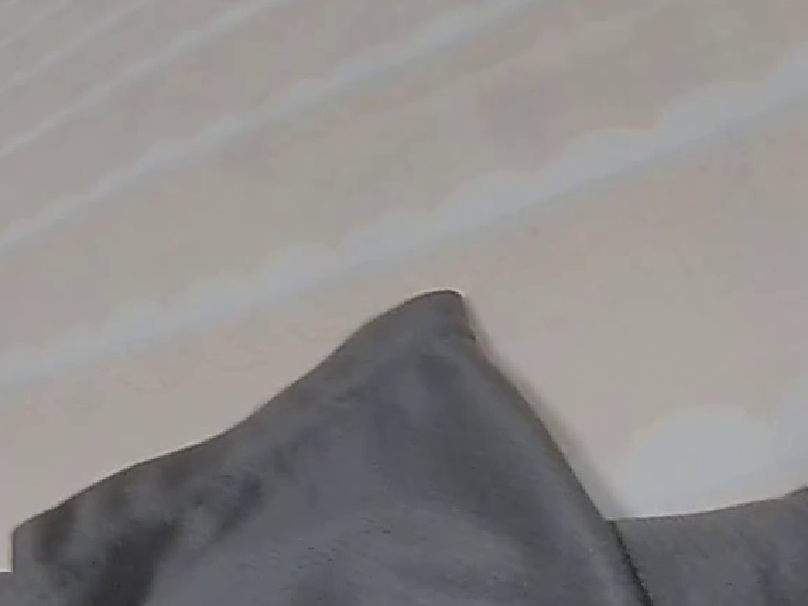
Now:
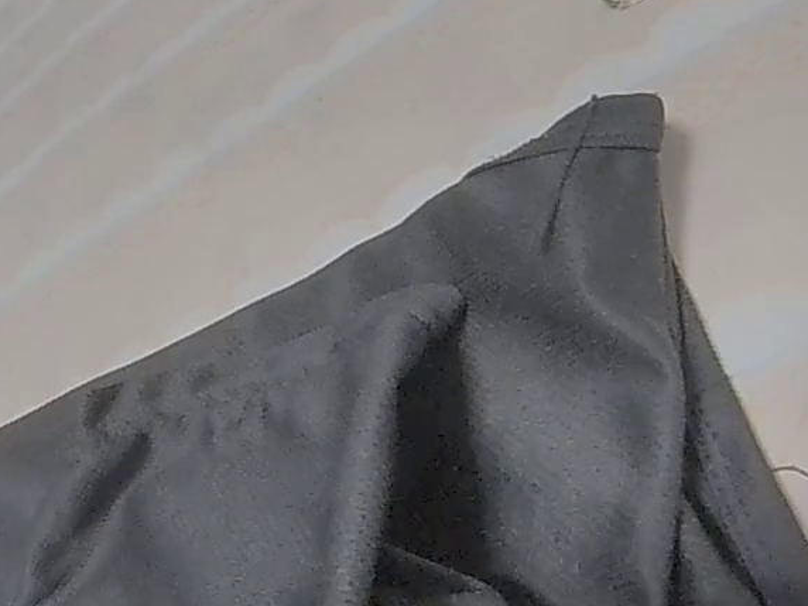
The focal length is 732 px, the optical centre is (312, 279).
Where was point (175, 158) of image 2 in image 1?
[296, 257]
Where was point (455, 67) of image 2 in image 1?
[767, 246]
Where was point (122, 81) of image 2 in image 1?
[232, 119]
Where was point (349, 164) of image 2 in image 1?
[581, 357]
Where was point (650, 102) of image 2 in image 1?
out of view
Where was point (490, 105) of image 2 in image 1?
out of view
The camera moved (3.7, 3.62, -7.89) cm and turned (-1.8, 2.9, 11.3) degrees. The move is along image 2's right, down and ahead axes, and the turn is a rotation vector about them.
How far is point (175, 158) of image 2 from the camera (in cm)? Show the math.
Same point in image 1: (296, 257)
Lens distortion: small
Without the rotation = (296, 257) rotated by (1.8, -2.9, -11.3) degrees = (253, 241)
Parallax in y = 241 − 158 = 83 px
Pixels from centre = 241 − 279 = -38 px
Depth = (focal length × move down − pixels from centre × move ahead) / parallax = (732 × 3.62 − (-38) × (-7.89)) / 83 = (2649.84 − 299.82) / 83 = 2350.02 / 83 = 28.3 cm
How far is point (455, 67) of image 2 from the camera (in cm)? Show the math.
Same point in image 1: (767, 246)
Lens distortion: too large to triangulate
Depth by eye ≈ 21.4 cm
